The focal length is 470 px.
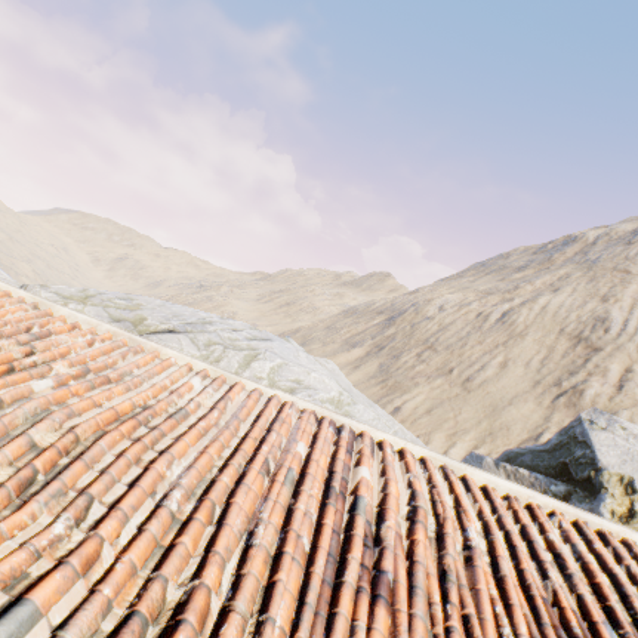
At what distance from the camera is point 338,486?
3597 millimetres

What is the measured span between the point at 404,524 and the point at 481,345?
45423mm

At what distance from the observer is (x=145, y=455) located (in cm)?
317

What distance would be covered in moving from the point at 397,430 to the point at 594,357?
86.8 feet

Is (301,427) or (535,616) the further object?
(301,427)

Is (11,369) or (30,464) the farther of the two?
(11,369)

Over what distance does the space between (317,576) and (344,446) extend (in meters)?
1.55

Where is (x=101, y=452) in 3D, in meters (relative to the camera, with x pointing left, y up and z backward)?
(1.39, -0.83, -2.97)

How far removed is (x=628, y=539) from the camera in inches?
176

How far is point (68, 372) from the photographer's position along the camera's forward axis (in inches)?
145

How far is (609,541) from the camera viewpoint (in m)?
4.35

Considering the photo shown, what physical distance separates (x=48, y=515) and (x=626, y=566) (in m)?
4.07

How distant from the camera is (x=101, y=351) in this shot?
4.32 metres

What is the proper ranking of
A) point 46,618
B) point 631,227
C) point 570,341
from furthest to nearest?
point 631,227
point 570,341
point 46,618

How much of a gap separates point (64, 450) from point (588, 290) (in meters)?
57.4

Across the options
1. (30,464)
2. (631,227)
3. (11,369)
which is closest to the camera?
(30,464)

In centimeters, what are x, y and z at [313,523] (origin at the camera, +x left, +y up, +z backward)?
(6, -125, -314)

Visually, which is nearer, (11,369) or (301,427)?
(11,369)

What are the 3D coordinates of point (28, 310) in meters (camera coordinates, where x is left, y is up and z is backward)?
(3.06, 0.09, -4.67)

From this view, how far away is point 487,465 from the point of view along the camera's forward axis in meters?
15.2

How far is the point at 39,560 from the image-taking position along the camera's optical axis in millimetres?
2153

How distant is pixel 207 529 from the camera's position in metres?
2.78

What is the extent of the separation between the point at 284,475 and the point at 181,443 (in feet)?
2.50
